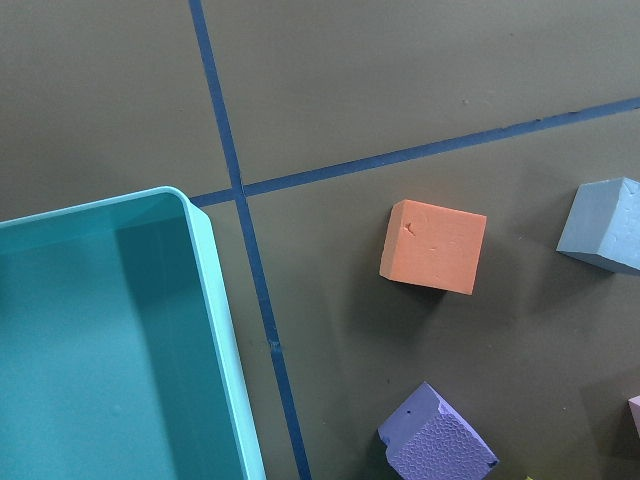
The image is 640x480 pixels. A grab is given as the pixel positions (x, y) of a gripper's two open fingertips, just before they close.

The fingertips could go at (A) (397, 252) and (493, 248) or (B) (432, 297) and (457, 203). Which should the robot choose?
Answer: B

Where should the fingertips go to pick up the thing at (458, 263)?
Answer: [[424, 302], [436, 192]]

